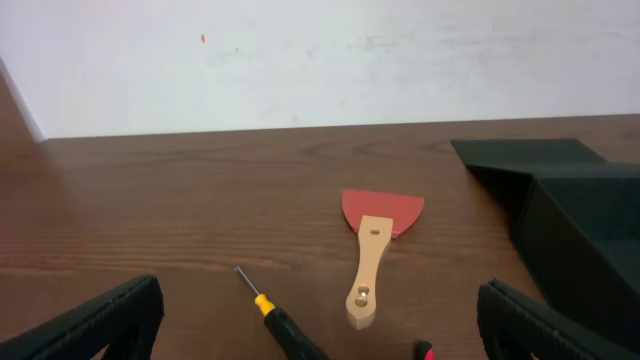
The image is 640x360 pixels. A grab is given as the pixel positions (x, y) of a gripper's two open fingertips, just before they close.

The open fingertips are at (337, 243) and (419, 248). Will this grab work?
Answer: Yes

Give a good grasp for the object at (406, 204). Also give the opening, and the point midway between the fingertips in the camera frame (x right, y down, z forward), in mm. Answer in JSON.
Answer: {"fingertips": [[346, 246], [399, 255]], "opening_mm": 54, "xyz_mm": [51, 71, 330]}

